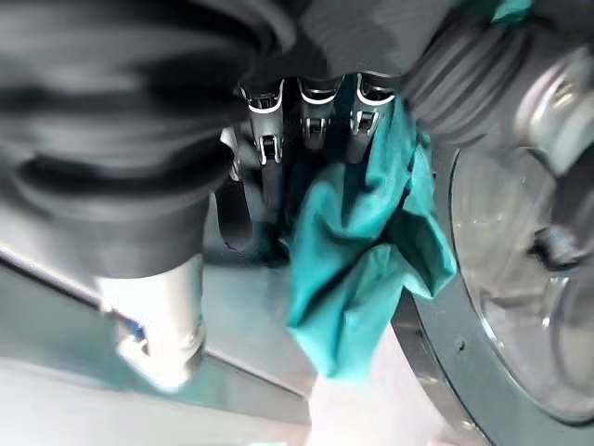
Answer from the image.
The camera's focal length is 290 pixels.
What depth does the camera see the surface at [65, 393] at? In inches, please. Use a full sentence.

In camera coordinates, the surface at [65, 393] has a depth of 4.9 in.

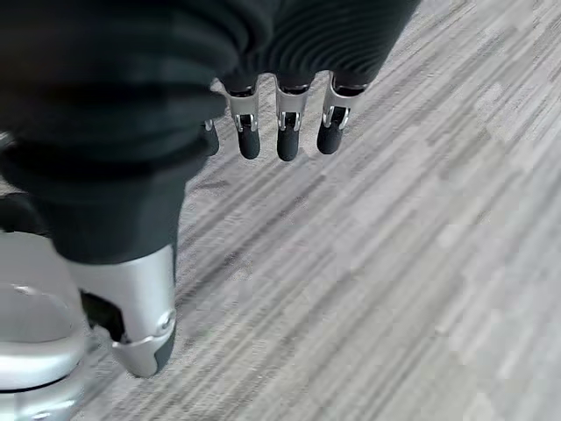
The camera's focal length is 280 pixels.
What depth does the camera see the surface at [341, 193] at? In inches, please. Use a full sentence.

In camera coordinates, the surface at [341, 193] has a depth of 19.6 in.

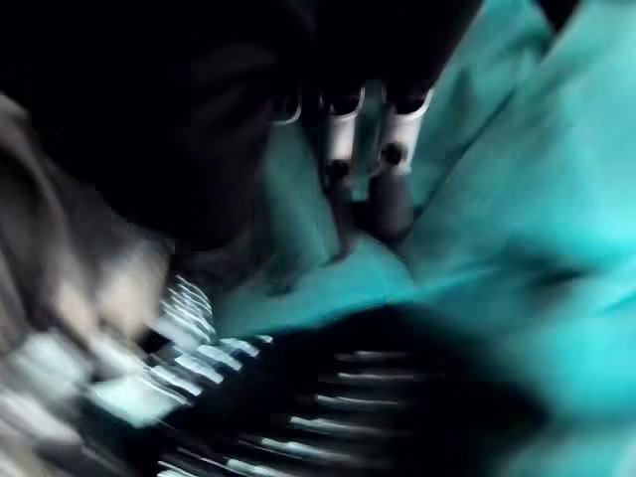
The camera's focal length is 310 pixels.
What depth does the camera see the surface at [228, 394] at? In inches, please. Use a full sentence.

In camera coordinates, the surface at [228, 394] has a depth of 4.0 in.

